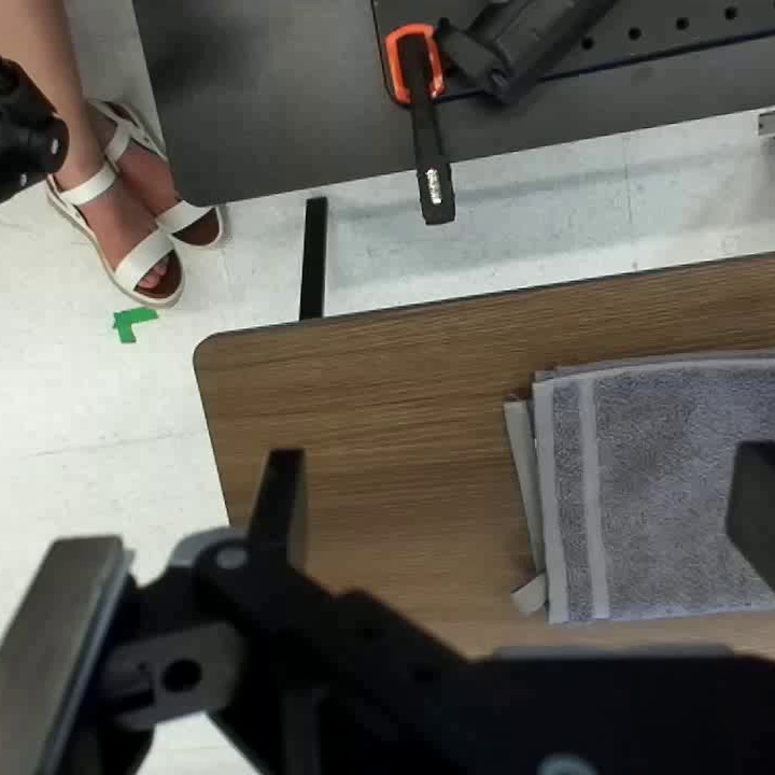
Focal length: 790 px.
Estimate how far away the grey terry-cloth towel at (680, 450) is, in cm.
53.9
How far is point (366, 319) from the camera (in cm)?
52.2
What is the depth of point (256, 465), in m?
0.56
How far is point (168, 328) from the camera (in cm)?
128.9
